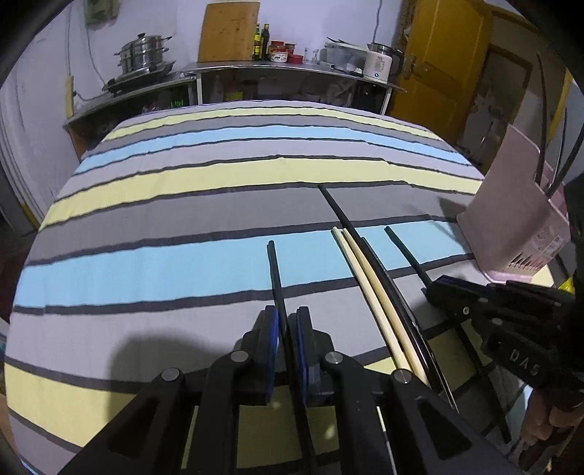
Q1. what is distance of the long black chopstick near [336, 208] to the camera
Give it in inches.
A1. 7.3

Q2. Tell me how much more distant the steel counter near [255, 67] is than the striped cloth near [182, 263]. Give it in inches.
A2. 22.4

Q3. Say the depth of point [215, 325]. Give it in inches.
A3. 4.7

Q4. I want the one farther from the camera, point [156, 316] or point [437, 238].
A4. point [437, 238]

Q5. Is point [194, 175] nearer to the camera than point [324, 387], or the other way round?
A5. point [324, 387]

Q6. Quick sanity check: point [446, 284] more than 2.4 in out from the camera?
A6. yes

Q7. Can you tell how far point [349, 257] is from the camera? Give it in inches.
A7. 6.2

